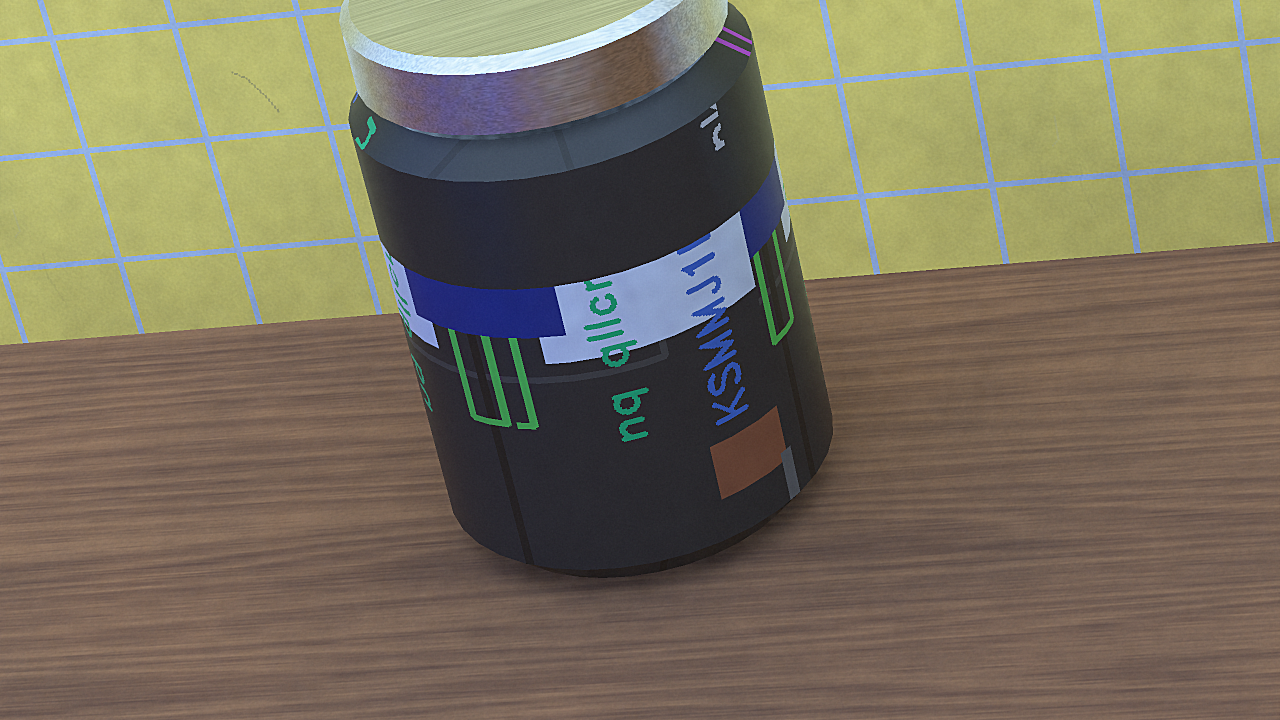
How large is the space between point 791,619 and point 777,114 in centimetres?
25.1

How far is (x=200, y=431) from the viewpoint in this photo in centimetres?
79.8

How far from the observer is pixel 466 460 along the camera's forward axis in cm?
72.3

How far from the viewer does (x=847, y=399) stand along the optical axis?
0.762 m

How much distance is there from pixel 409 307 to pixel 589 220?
0.143 ft

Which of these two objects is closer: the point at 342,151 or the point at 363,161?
the point at 363,161

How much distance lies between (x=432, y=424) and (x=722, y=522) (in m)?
0.053

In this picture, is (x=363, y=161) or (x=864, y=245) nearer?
(x=363, y=161)

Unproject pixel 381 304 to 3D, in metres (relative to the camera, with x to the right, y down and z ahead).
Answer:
(-0.059, -0.013, 0.985)

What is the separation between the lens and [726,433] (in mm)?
712

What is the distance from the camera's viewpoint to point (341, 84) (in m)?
0.954

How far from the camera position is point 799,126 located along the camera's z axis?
3.082 ft

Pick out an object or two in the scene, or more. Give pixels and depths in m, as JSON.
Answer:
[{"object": "jar", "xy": [591, 271], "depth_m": 0.690}]

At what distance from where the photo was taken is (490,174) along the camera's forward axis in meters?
0.683

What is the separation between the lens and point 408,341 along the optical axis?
2.379 feet

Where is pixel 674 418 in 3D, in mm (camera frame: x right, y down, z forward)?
(6, 10, 706)

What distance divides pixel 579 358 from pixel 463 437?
32 millimetres

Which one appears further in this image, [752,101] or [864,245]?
[864,245]
